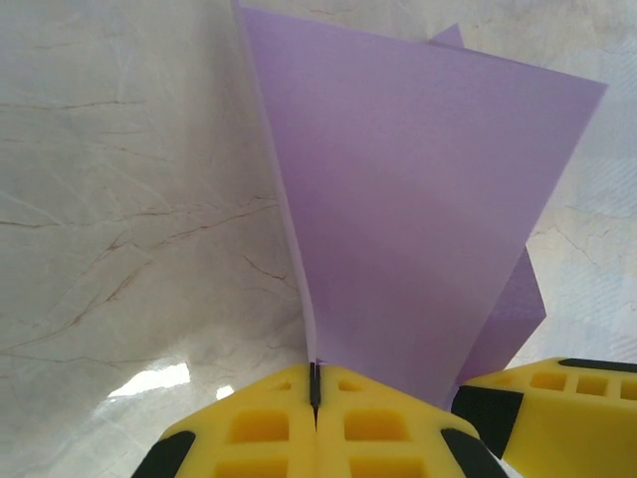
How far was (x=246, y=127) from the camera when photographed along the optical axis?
0.107 metres

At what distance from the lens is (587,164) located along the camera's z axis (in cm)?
25.5

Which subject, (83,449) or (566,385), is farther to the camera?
(566,385)

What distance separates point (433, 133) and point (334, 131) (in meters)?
0.051

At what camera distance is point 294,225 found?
12.3 centimetres

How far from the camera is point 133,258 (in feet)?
0.312

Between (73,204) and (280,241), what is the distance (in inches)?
2.19

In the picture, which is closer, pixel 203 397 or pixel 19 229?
pixel 19 229

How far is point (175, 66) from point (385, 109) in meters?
0.072

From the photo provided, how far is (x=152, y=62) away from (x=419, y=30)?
9.8 centimetres

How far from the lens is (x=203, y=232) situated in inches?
4.12

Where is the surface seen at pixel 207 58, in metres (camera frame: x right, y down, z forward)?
(-0.027, -0.046, 0.098)

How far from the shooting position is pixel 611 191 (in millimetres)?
290

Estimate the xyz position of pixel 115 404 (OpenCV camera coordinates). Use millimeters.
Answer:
(-50, 41, 98)

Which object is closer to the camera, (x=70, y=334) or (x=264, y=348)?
(x=70, y=334)

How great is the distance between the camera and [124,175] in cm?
9.1

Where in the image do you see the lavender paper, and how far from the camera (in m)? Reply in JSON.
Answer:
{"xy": [418, 200], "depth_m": 0.156}

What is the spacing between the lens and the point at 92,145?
3.38 inches
